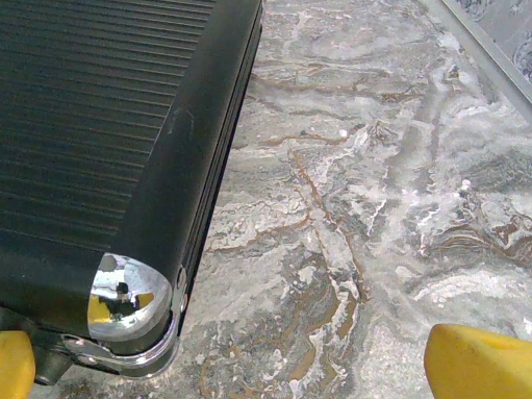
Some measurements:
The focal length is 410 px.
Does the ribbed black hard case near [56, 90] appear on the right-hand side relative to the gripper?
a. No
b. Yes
a

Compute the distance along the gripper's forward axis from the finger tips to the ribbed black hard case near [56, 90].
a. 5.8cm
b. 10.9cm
a

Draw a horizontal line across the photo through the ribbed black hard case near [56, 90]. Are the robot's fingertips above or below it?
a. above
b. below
b

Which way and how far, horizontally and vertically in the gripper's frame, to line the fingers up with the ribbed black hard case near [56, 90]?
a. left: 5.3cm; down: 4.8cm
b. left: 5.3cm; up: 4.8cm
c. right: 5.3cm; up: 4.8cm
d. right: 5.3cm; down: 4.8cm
b

